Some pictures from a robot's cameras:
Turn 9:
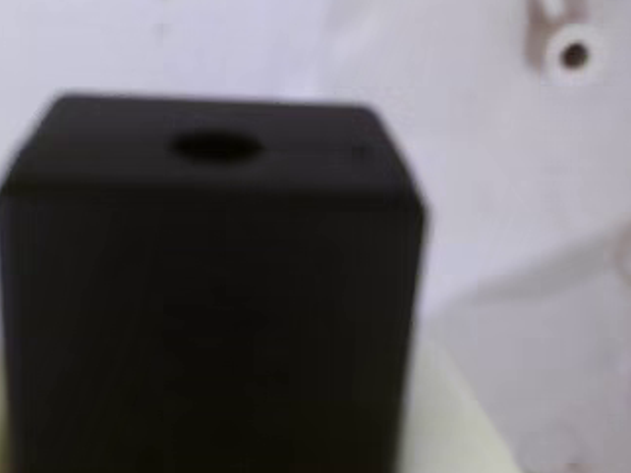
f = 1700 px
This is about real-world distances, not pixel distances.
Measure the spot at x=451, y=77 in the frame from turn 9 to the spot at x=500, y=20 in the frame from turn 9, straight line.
0.7 centimetres
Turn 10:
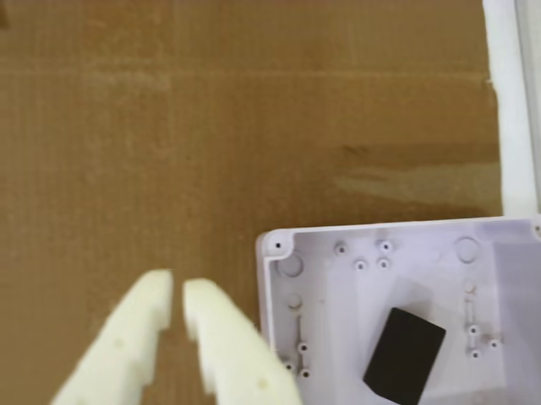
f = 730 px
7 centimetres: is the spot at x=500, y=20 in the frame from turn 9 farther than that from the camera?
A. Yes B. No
A
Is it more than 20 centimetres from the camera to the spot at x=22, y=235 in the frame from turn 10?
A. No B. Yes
B
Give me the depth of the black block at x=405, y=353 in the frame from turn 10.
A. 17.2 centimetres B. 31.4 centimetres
B
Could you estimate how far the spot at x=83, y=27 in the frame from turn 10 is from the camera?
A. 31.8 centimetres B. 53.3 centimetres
A
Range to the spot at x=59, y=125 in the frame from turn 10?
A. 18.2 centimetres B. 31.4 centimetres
B
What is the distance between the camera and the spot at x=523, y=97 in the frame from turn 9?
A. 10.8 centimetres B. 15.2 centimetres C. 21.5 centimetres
B
